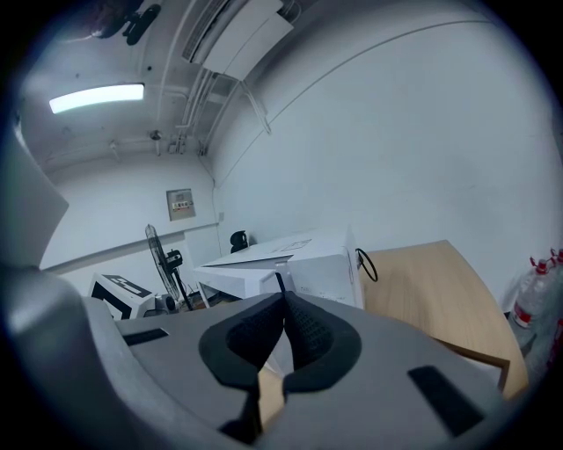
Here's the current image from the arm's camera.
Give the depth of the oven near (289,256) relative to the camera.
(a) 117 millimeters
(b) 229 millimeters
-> (b) 229 millimeters
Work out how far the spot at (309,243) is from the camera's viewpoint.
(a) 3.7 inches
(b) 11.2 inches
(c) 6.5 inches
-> (b) 11.2 inches
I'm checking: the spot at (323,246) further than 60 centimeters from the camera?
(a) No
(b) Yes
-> (a) No
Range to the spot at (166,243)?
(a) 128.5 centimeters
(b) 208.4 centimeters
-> (b) 208.4 centimeters
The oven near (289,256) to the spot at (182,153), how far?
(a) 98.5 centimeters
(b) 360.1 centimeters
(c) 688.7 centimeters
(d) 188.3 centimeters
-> (b) 360.1 centimeters
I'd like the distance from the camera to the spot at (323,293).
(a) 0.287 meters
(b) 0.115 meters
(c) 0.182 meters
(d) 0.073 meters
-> (c) 0.182 meters
